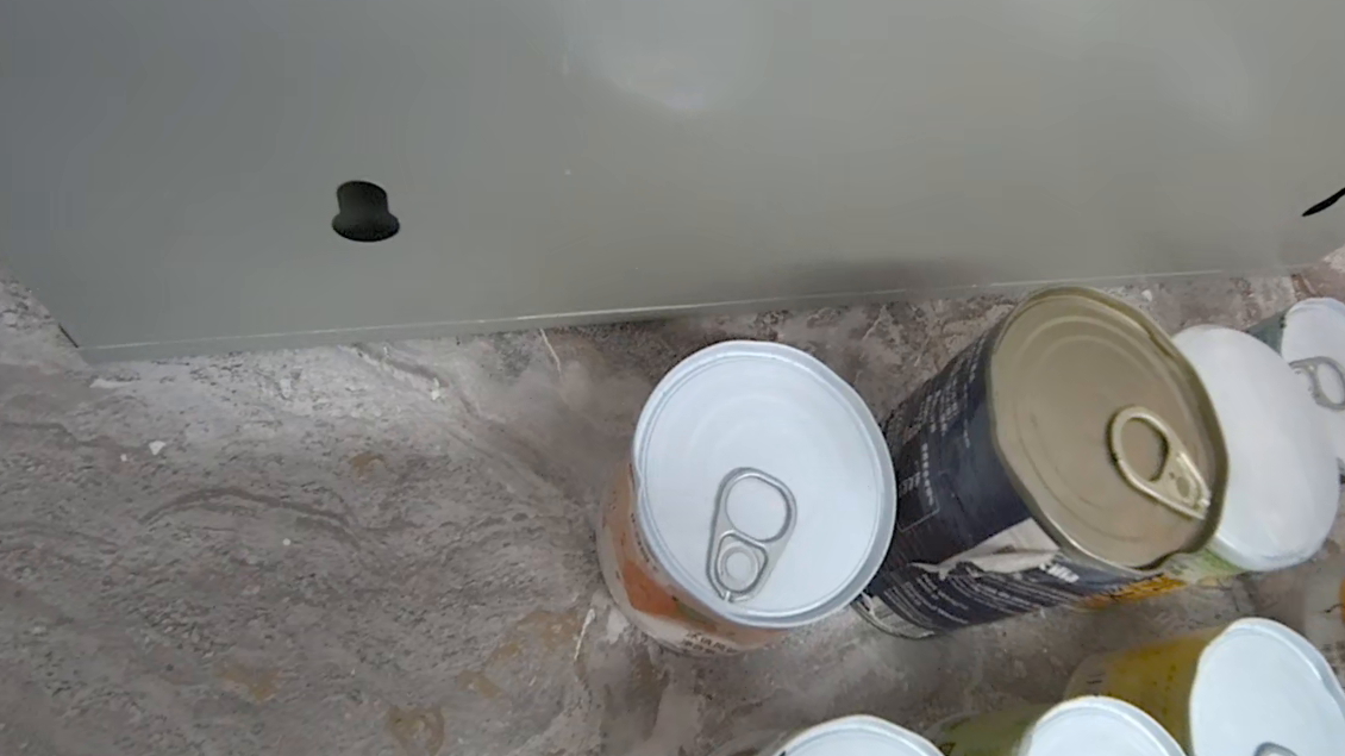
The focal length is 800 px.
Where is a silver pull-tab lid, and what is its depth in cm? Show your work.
Position in the image: (1181, 492)
Opposite edges: (1116, 412), (1197, 519)
Size in pixels = √((1197 - 1116)² + (519 - 412)²) = 134 px
Real size ≈ 3.3 cm
Distance from the camera = focal length × real size / size in pixels = 800 × 3.3 / 134 = 19.7 cm
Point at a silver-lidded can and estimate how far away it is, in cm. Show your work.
Position in the image: (1053, 443)
Opposite edges: (897, 500), (1208, 397)
Size in pixels = √((1208 - 897)² + (500 - 397)²) = 328 px
Real size ≈ 8.9 cm
Distance from the camera = focal length × real size / size in pixels = 800 × 8.9 / 328 = 21.7 cm
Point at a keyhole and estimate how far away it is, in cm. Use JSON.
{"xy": [363, 210], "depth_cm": 19.1}
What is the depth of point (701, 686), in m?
0.252
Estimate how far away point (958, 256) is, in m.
0.307
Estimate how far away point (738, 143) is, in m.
0.207
